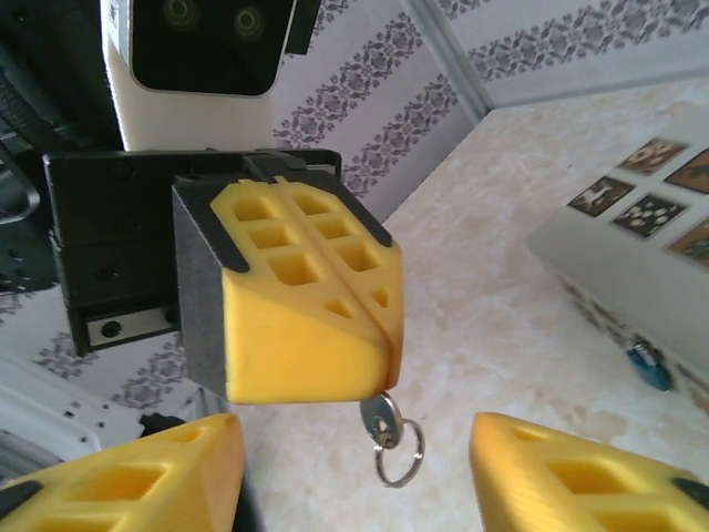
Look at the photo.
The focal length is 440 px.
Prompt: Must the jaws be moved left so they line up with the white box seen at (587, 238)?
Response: No

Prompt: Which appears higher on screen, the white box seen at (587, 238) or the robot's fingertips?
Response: The white box seen at (587, 238)

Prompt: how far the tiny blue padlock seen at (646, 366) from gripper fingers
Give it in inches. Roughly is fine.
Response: 11 in

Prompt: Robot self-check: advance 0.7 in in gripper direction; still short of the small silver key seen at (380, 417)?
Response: No

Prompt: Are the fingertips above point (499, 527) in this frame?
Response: Yes

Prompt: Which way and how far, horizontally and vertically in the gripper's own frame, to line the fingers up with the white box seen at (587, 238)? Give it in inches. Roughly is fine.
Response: Right: 7 in, down: 2 in

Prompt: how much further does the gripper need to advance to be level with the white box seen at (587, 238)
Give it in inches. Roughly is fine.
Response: 9 in

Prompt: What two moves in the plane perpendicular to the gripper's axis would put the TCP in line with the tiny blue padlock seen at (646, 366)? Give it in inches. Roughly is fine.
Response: Right: 8 in, down: 4 in

